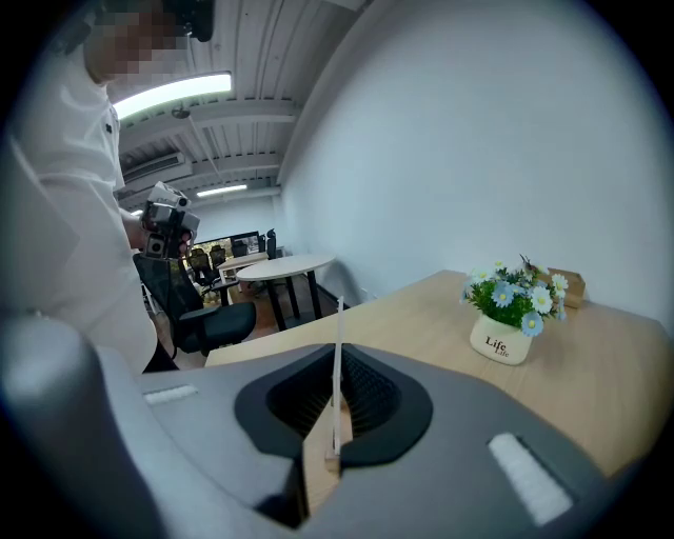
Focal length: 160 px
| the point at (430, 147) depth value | 23.9 in. |
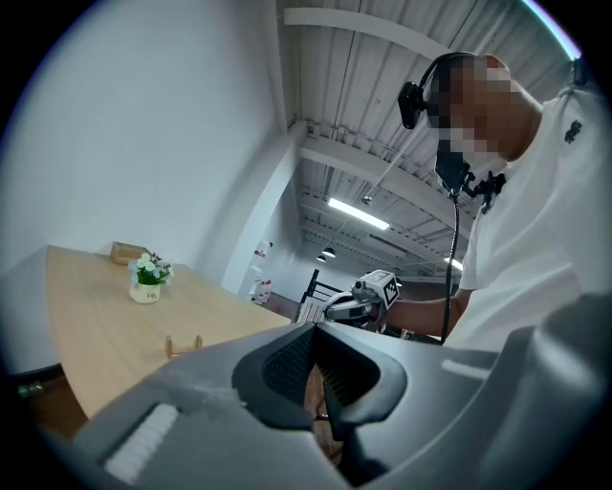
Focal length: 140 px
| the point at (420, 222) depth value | 92.0 in. |
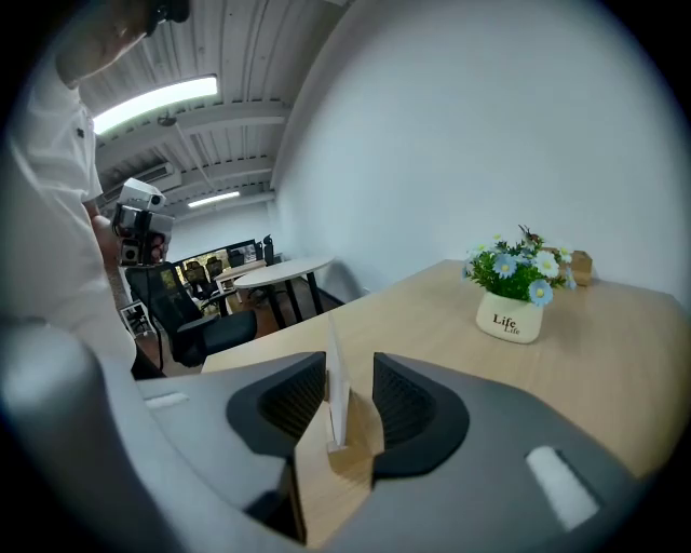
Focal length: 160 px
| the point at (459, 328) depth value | 10.6 in. |
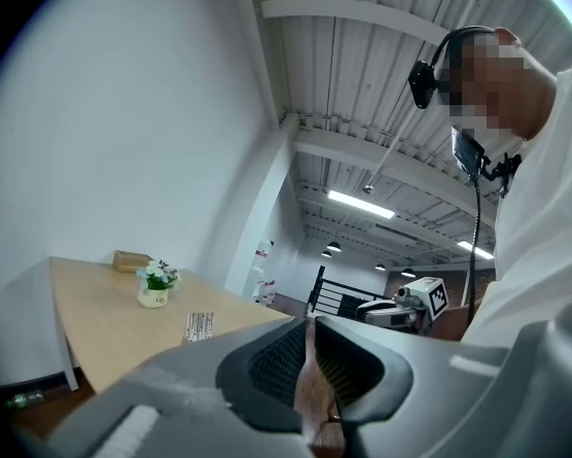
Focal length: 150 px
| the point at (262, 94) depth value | 52.2 in. |
